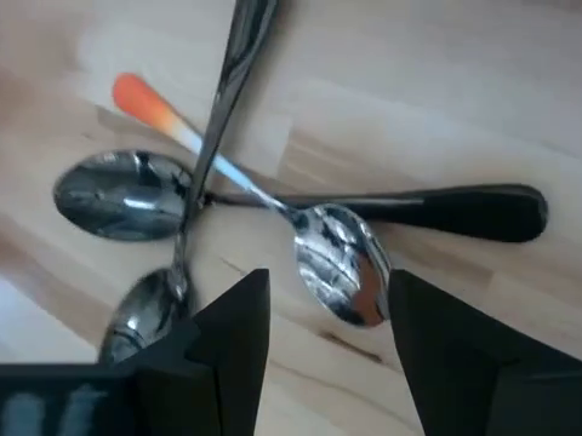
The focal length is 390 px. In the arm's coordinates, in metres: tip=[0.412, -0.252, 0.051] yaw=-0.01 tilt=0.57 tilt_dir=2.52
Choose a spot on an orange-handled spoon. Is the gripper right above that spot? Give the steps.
Orange-handled spoon: at (343, 262)
Spot straight below the gripper: (364, 269)
Offset right in the picture: about -0.008 m
Offset up in the picture: about 0.003 m
Picture right, in the arm's axes = (cos(yaw), sin(yaw)) = (cos(-0.01), sin(-0.01)) = (1.000, -0.010)
Picture up, in the arm's axes = (-sin(yaw), cos(yaw)) = (0.010, 1.000)
Move = offset right * picture right + offset up * picture up = -0.008 * (1.000, -0.010) + 0.003 * (0.010, 1.000) = (-0.008, 0.003) m
Target = tip + move = (0.412, -0.252) + (-0.008, 0.003) = (0.404, -0.249) m
Distance to move = sqrt((-0.008)^2 + 0.003^2) = 0.009 m
Lined up (within 0.02 m)? 0.009 < 0.02, so yes
